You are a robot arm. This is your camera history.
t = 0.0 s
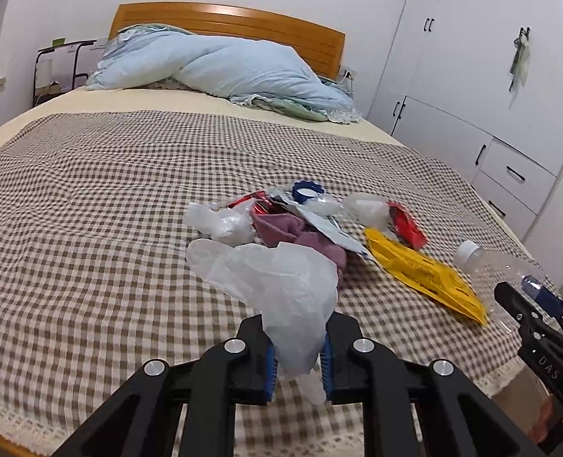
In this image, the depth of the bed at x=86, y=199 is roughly 29.6 cm.
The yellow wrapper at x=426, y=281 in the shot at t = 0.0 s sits 30.5 cm from the camera.
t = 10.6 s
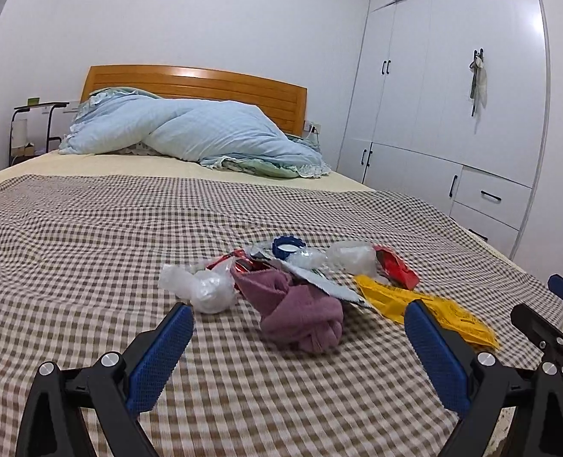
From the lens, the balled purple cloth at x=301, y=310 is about 20.8 cm away.
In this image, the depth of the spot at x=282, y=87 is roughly 186.2 cm.
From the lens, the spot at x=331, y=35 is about 183.0 cm away.
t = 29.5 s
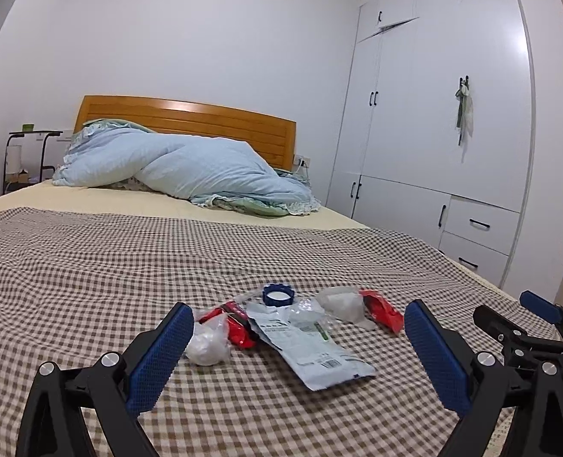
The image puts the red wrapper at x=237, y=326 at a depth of 30.5 cm.
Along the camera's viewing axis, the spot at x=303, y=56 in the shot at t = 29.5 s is 196.2 cm out.
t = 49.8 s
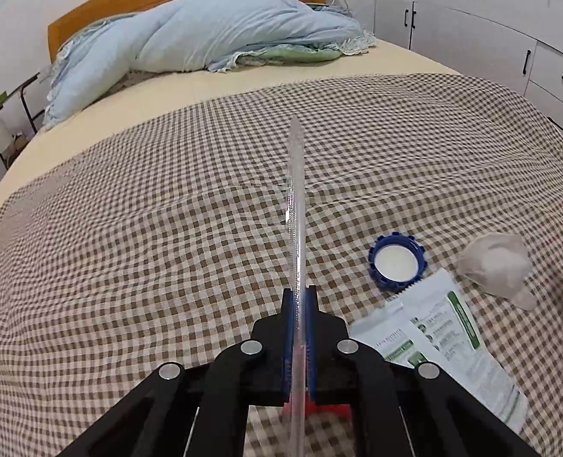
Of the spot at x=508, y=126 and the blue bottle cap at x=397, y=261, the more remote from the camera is the spot at x=508, y=126.
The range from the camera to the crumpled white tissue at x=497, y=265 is 17.3 cm.
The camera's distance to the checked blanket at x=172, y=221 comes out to 27.8 cm.
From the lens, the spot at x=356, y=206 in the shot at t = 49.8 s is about 26.9 cm away.
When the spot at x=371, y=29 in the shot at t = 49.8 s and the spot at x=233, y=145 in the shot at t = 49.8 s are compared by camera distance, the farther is the spot at x=371, y=29 in the shot at t = 49.8 s.
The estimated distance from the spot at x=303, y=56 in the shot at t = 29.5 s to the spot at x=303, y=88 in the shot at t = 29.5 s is 31.2 cm.
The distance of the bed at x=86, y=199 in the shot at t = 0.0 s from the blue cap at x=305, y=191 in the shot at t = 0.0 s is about 34.8 cm.
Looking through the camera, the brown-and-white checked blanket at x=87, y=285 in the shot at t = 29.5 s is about 32.1 cm away.
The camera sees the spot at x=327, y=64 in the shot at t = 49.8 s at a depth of 65.5 cm.
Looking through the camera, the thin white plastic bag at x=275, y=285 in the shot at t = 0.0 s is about 9.1 cm away.
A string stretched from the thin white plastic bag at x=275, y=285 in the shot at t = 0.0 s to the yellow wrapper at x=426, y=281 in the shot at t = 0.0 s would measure 29.1 cm.
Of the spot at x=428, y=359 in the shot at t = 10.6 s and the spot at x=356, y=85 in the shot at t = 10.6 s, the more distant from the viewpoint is the spot at x=356, y=85 in the shot at t = 10.6 s.
